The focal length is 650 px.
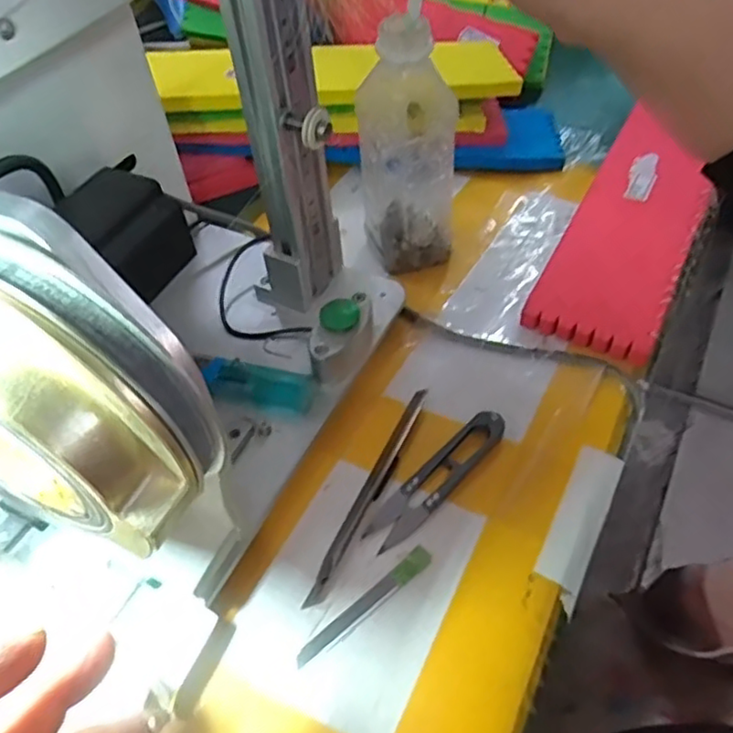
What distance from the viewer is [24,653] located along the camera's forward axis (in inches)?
6.21

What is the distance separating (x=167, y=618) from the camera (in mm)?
293

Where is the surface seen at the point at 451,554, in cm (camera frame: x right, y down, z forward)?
(4.2, 9.4, 32.7)

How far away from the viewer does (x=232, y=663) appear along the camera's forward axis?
0.990 ft

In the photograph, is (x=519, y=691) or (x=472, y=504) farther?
(x=472, y=504)

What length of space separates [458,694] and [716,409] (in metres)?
1.06

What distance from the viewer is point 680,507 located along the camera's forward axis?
3.368ft

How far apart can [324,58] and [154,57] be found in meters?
0.14

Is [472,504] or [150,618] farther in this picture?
[472,504]

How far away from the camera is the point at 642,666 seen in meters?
0.47

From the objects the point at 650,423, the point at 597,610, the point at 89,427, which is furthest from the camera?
the point at 650,423

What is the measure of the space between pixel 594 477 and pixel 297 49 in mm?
270

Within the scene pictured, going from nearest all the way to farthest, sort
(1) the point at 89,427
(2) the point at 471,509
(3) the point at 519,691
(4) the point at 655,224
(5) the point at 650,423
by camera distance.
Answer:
1. (1) the point at 89,427
2. (3) the point at 519,691
3. (2) the point at 471,509
4. (4) the point at 655,224
5. (5) the point at 650,423

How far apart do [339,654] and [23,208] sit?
22.8cm

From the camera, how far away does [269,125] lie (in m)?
0.33

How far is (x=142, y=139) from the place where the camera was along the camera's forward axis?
41.6 centimetres

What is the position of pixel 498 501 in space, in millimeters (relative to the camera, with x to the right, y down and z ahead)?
(71, 72, 349)

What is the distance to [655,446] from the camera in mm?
1138

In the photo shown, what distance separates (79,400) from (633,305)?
1.124ft

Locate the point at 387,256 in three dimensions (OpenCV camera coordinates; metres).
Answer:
(0.014, -0.078, 0.461)

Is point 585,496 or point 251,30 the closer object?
point 251,30

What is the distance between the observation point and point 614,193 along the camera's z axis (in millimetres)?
487

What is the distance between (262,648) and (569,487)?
17.8 centimetres
